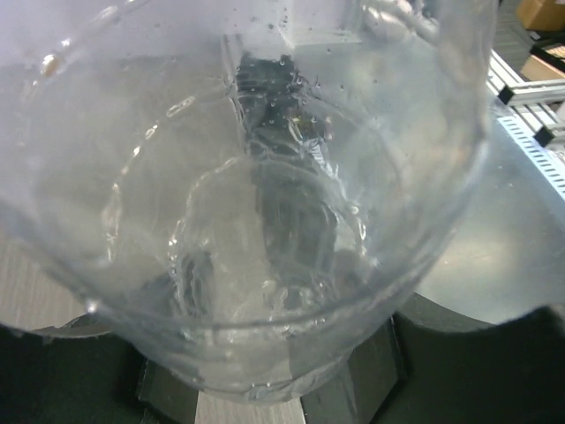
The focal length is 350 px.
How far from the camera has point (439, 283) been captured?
1.416 ft

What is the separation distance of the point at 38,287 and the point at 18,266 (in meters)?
0.042

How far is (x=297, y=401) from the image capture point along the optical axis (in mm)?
347

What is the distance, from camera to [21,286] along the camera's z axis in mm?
392

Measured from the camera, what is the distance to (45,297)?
387 mm

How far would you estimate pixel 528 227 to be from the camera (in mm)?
487

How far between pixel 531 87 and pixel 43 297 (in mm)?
832

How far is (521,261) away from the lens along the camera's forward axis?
1.488ft

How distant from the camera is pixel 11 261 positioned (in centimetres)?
40.8

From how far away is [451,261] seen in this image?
0.449 metres

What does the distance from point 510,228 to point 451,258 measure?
11.2 cm

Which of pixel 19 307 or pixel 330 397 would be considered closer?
pixel 330 397

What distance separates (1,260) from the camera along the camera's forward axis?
407 mm

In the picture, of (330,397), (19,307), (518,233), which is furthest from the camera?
(518,233)

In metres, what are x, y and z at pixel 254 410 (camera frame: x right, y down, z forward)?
(-0.028, 0.194, 0.340)

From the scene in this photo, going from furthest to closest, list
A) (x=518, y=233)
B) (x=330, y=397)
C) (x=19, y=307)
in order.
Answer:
(x=518, y=233), (x=19, y=307), (x=330, y=397)

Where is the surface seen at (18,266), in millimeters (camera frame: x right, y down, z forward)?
(-313, 62, 405)

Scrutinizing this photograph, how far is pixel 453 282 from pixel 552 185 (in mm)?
263

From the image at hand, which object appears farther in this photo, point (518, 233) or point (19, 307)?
point (518, 233)

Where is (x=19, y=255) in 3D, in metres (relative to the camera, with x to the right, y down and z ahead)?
(-0.317, 0.050, 0.412)

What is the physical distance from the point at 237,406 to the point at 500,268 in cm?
36.4

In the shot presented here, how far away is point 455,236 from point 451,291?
0.275ft
